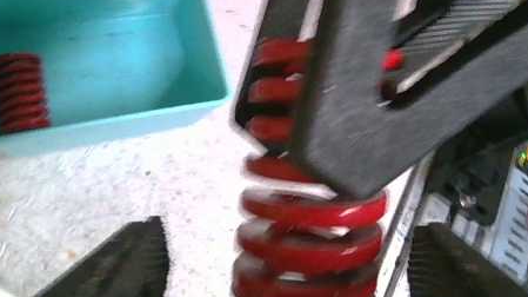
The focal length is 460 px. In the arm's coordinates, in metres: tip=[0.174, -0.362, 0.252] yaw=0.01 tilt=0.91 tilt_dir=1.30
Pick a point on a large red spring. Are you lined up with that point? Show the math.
Large red spring: pixel (17, 72)
Where the gripper would land if it went straight down: (293, 248)
Gap right in the picture ≈ -0.114 m
Gap up in the picture ≈ 0.118 m
Picture right, in the arm's axes = (cos(yaw), sin(yaw)) = (cos(0.01), sin(0.01)) = (1.000, 0.010)
Picture up, in the arm's axes = (-sin(yaw), cos(yaw)) = (-0.010, 1.000)
Move = gap right × picture right + gap up × picture up = -0.114 × (1.000, 0.010) + 0.118 × (-0.010, 1.000) = (-0.115, 0.117) m
Goal = tip + move = (0.174, -0.362) + (-0.115, 0.117) = (0.059, -0.245) m
Distance to move = √((-0.115)² + 0.117²) = 0.164 m
Lined up (within 0.02 m)? 0.164 ≥ 0.02, so no
